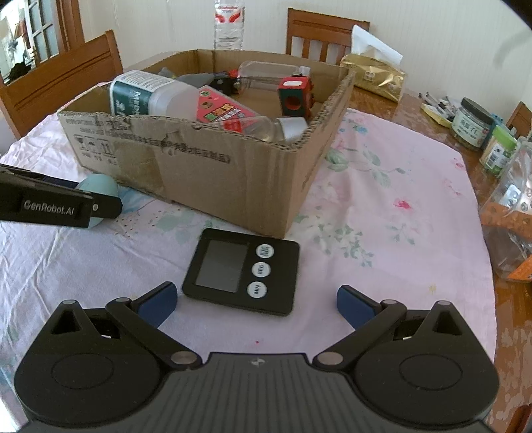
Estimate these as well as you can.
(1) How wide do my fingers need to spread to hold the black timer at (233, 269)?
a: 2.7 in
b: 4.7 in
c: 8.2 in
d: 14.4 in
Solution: a
